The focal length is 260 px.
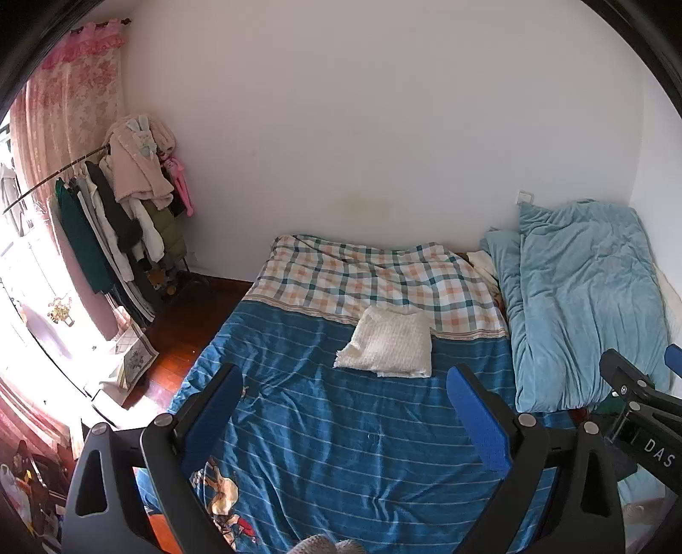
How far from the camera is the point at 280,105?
1040 mm

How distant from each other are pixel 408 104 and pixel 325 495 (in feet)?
4.848

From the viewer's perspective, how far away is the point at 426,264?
1243mm

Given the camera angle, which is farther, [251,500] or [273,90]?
[273,90]

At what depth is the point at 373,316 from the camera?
3.150 feet

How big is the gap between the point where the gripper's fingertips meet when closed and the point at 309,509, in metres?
0.674

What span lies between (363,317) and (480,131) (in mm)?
996

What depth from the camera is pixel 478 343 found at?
2.954ft

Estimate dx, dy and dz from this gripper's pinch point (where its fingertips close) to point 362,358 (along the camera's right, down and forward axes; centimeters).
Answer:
(6.1, 20.4, 73.9)

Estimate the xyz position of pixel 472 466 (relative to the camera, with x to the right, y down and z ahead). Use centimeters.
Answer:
(38.9, 54.0, 58.1)

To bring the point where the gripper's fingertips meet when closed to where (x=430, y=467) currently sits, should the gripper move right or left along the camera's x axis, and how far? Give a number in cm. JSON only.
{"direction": "right", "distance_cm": 25.3}

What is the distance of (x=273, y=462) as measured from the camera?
1.999 ft

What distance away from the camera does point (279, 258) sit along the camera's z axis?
53.61 inches

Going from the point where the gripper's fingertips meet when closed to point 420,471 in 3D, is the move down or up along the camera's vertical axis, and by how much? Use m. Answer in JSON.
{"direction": "down", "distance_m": 0.497}

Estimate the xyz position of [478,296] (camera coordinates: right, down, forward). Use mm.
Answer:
(591, 37, 1046)

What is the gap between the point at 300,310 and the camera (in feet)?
3.562

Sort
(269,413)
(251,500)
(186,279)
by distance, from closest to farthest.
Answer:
(251,500), (269,413), (186,279)

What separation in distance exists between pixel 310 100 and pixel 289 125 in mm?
173

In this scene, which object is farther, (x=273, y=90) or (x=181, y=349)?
(x=181, y=349)

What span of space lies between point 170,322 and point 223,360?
3.751 feet

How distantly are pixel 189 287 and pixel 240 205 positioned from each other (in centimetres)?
93.2

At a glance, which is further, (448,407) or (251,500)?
(448,407)

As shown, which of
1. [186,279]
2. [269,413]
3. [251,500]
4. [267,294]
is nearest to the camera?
[251,500]

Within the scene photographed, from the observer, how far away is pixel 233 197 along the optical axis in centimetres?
144.7

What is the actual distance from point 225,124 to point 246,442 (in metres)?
1.529

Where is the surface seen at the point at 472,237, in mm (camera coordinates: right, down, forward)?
(690, -277, 1261)

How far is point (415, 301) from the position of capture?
109.0cm
